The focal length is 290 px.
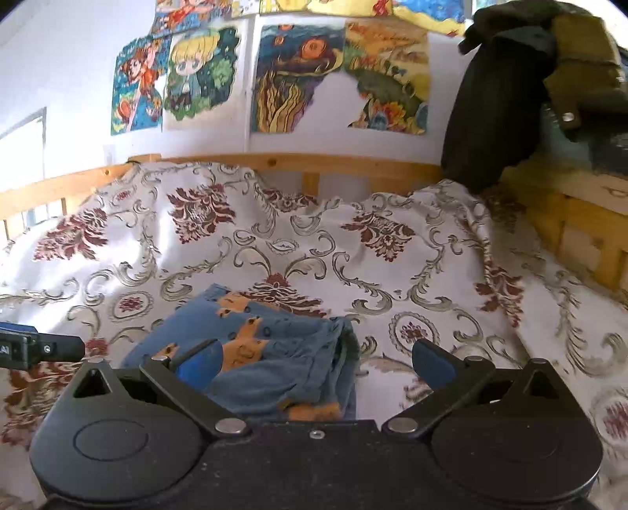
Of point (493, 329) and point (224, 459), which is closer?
point (224, 459)

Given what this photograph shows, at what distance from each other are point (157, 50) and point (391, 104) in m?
0.818

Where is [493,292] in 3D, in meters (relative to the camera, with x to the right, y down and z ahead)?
(0.260, 0.032, 0.377)

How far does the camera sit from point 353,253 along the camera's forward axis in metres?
0.518

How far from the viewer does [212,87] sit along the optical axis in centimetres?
74.4

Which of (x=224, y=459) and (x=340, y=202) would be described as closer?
(x=224, y=459)

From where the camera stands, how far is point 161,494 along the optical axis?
0.032m

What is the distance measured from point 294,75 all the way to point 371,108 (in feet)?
0.817

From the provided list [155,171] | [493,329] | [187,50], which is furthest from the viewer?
[187,50]

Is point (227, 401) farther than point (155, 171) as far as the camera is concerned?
No

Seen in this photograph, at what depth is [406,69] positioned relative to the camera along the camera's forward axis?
2.307ft

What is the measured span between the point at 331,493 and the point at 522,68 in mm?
656

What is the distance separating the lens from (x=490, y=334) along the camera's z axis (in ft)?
1.073

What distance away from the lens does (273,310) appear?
327mm

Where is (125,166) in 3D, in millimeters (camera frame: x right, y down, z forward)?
(-576, -312, 702)

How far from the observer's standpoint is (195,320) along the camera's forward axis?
0.980ft

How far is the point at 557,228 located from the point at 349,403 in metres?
0.581

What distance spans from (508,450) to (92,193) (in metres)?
0.859

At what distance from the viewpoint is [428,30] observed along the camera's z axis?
2.098 ft

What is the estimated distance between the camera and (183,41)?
67.5 centimetres

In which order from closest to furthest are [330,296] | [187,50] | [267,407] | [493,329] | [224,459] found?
[224,459], [267,407], [493,329], [330,296], [187,50]

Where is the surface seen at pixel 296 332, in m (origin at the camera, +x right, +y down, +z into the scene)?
(-0.021, 0.063, 0.292)

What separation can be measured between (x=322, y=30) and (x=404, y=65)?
274 mm
